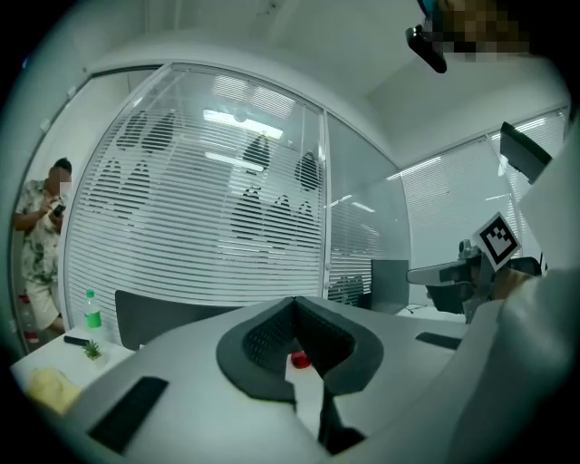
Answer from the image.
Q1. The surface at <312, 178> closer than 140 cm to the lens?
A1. Yes.

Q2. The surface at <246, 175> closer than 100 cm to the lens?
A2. Yes.

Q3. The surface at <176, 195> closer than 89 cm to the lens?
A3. Yes.

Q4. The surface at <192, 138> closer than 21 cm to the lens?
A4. No.

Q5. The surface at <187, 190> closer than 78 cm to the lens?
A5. Yes.

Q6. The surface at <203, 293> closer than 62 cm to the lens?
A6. Yes.

